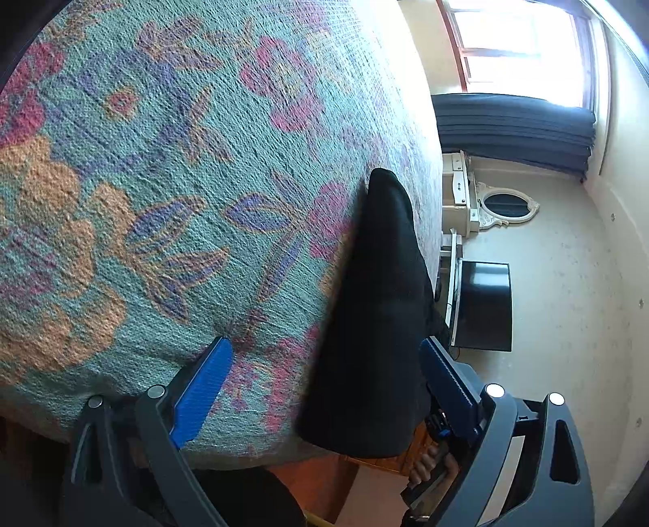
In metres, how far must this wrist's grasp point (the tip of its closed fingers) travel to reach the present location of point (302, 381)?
0.053

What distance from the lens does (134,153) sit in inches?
2.30

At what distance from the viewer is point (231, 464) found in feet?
0.353

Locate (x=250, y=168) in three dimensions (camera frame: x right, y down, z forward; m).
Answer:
(-0.035, -0.048, 0.108)

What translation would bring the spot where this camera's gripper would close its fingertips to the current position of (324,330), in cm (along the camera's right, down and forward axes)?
(0.0, 1.0, 5.1)

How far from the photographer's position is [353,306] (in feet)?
0.604

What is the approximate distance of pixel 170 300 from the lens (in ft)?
0.259

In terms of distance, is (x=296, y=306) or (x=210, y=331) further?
(x=296, y=306)

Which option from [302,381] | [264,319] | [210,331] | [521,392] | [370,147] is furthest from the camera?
[521,392]

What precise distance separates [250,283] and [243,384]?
53 mm

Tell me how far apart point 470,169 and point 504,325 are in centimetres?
209.2

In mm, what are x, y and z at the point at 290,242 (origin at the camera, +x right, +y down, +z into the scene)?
(-19, -15, 138)

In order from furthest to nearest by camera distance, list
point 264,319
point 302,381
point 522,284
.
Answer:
point 522,284 > point 302,381 > point 264,319

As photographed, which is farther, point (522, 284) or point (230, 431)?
point (522, 284)

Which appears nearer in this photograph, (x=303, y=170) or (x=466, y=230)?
(x=303, y=170)

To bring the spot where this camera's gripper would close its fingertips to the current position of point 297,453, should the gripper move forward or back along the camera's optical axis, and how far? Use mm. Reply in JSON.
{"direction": "forward", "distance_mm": 37}

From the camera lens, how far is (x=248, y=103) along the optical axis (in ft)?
0.327

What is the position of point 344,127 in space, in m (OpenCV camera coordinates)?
(0.018, -0.125, 0.192)

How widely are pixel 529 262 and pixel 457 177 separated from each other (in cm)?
119.9

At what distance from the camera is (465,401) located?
0.067 meters

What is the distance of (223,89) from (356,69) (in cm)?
21.9

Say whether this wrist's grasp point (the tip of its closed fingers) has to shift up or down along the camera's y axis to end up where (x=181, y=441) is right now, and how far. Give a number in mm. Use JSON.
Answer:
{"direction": "down", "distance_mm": 20}

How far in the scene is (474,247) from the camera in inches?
87.32

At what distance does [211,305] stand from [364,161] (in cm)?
20.4

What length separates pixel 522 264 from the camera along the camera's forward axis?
1900 millimetres

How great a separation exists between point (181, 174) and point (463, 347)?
1.945 m

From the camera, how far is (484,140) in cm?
235.4
